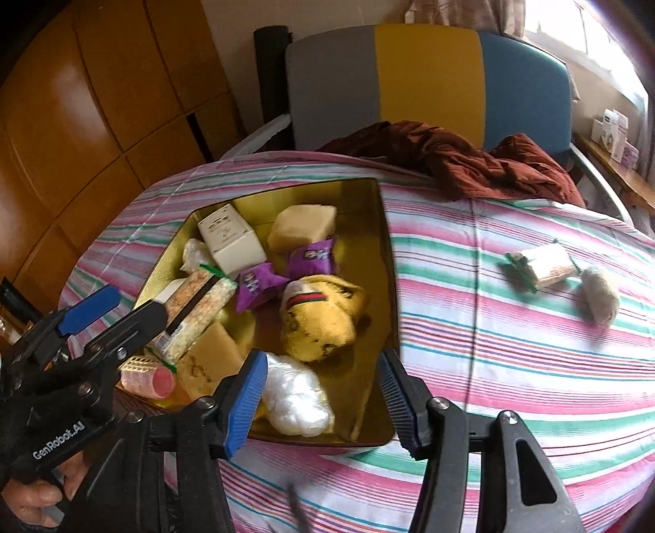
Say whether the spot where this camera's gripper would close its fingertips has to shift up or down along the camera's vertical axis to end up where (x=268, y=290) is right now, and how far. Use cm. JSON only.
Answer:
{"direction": "up", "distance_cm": 3.2}

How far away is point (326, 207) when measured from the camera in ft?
0.923

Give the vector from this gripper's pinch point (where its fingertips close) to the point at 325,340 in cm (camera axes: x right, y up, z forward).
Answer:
(0.1, -0.1, 4.4)

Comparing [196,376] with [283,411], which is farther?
[196,376]

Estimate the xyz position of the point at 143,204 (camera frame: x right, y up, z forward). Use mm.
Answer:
(-536, 244, 586)

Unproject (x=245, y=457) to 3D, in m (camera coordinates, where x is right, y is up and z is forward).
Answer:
(-0.063, -0.140, 0.164)

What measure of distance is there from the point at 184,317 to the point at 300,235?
0.146 m

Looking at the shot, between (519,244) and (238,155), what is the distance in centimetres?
76.5

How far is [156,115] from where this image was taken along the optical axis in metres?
0.722

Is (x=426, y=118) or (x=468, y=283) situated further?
(x=426, y=118)

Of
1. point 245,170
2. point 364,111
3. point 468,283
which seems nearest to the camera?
point 468,283

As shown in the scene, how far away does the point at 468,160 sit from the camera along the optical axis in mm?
287

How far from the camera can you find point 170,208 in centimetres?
49.4

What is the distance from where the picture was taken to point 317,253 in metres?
0.248

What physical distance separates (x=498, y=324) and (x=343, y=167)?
1.175 ft

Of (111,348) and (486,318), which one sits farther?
(486,318)

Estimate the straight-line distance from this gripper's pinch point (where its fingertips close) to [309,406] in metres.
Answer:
0.047

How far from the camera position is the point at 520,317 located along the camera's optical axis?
0.193 metres

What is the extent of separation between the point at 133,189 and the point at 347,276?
1.006m

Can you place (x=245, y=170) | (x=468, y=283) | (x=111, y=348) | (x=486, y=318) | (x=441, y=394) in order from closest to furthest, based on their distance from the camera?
(x=111, y=348), (x=441, y=394), (x=486, y=318), (x=468, y=283), (x=245, y=170)

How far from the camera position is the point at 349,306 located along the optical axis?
19.8 cm

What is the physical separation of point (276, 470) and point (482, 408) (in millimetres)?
171

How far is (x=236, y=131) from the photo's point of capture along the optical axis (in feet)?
3.912

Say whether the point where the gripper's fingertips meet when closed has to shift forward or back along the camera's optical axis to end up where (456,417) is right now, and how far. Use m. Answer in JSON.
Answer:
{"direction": "back", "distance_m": 0.064}

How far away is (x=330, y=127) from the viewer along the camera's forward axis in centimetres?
84.0

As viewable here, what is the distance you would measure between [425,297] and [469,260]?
7.9 cm

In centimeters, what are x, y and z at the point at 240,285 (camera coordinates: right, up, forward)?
(-7.8, 0.0, 23.3)
